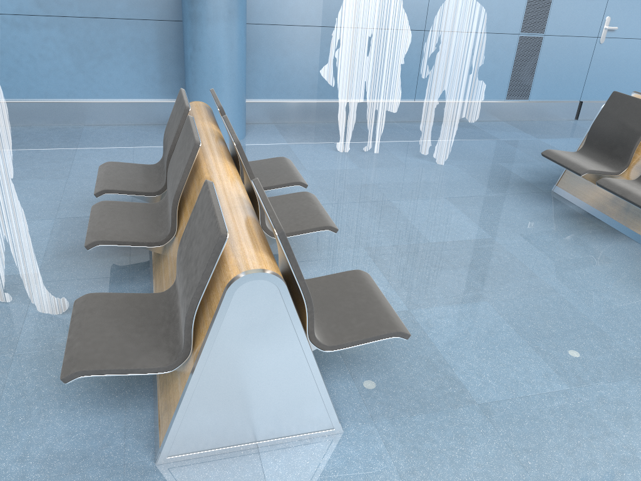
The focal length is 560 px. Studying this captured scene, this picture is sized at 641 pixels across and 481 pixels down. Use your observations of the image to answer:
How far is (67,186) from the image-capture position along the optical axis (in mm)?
4278

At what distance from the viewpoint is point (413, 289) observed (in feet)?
10.7

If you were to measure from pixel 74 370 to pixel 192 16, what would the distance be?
155 inches

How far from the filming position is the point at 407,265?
353 centimetres

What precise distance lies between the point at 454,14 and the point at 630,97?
5.17 ft

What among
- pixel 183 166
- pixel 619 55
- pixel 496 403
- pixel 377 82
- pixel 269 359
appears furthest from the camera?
pixel 619 55

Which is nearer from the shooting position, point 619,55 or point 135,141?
point 135,141

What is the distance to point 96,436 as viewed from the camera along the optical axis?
2.15 m

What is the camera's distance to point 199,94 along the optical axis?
526cm

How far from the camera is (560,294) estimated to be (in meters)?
3.34

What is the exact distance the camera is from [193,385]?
193cm

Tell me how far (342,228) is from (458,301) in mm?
1082

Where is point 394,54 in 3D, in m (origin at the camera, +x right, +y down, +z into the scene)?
(0.68, -1.71, 5.10)

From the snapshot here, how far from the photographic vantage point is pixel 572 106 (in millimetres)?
7225

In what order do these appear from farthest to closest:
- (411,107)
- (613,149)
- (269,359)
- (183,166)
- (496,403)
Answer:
(411,107), (613,149), (183,166), (496,403), (269,359)

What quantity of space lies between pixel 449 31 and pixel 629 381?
131 inches

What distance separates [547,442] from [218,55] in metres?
4.21

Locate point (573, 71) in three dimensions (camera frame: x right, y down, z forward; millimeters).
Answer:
(3196, -2135, 7025)

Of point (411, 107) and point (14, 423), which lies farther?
point (411, 107)

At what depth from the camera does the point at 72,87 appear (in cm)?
552

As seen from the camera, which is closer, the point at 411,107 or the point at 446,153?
the point at 446,153

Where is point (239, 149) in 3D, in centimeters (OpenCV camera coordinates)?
(-39, -44, 268)

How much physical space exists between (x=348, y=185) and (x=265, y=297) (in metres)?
2.94
